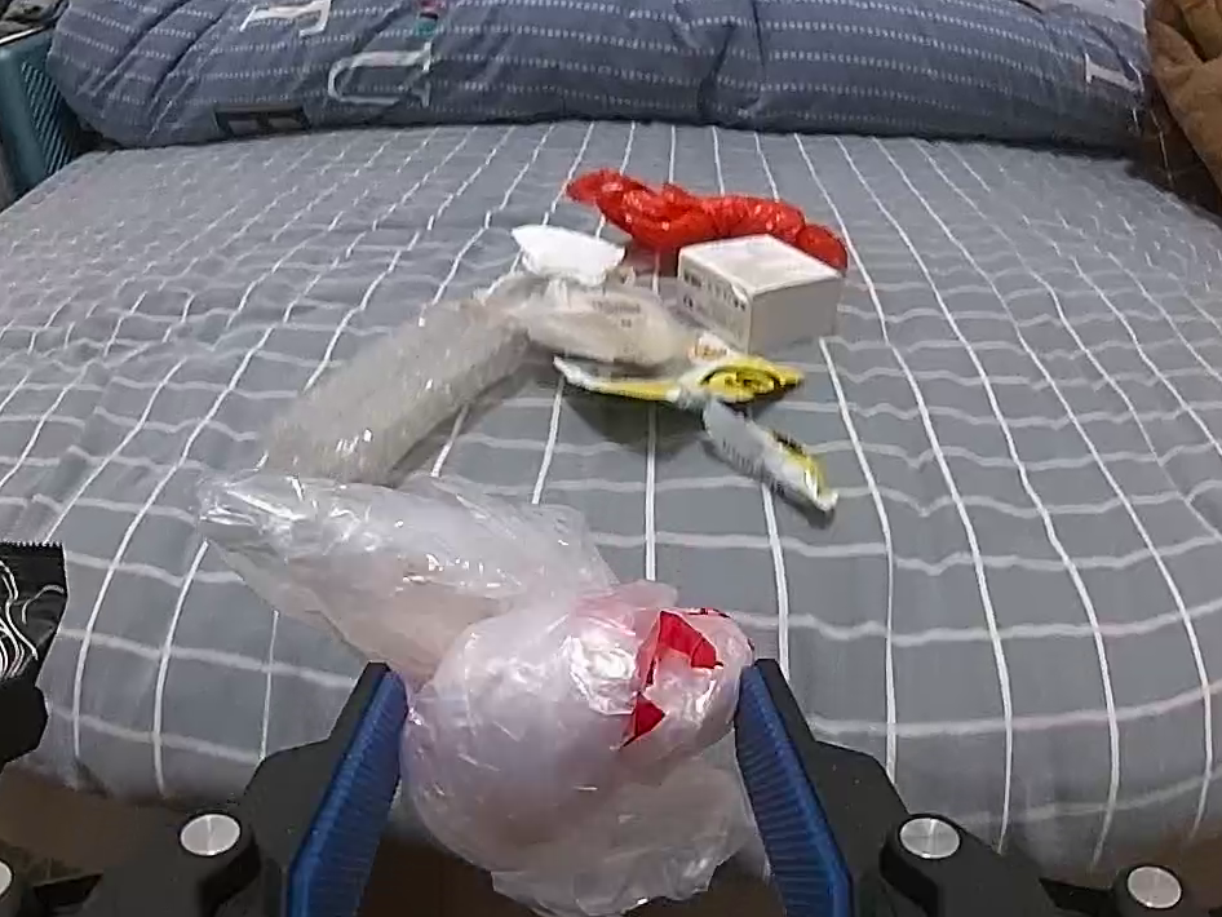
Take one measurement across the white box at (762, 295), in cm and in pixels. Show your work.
Physical size ≈ 9.6 cm
Opposite edges: (678, 295), (838, 295)
Size in pixels = 838 - 678 = 160 px
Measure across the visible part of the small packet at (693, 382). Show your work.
Physical size ≈ 12.1 cm
Opposite edges: (573, 386), (803, 380)
Size in pixels = √((803 - 573)² + (386 - 380)²) = 230 px
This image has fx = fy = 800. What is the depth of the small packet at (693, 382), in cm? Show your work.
Distance from the camera = focal length × physical size / size in pixels = 800 × 12.1 / 230 = 42.1 cm
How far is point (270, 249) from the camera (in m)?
0.623
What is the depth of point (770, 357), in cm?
43.7
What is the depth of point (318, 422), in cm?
34.7
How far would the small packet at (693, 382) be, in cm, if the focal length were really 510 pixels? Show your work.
Distance from the camera = focal length × physical size / size in pixels = 510 × 12.1 / 230 = 26.8 cm
